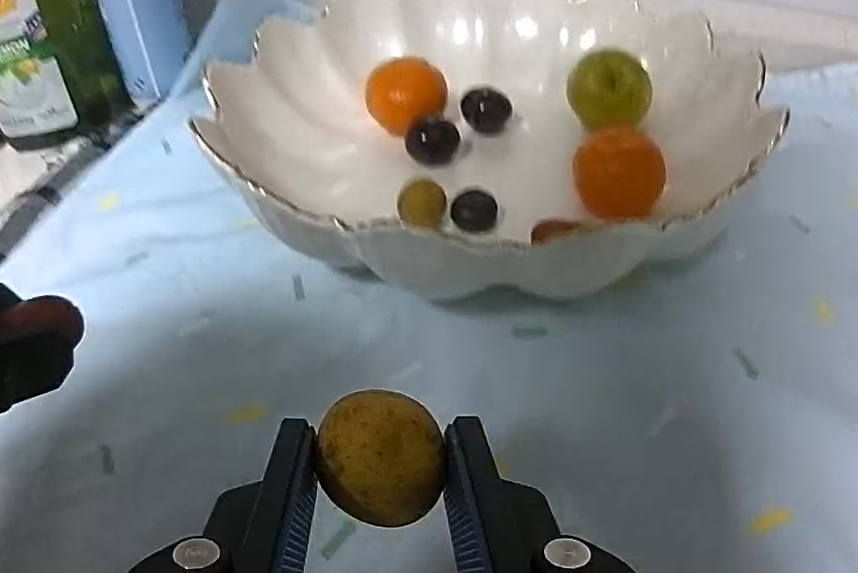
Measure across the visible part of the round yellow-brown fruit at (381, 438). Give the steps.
Actual size: about 2.7 cm
Opposite edges: (381, 389), (381, 527)
Size in the image = 527 - 389 = 138 px
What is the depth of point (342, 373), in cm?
23.7
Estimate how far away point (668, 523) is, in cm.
17.2
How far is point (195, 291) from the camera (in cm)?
27.8
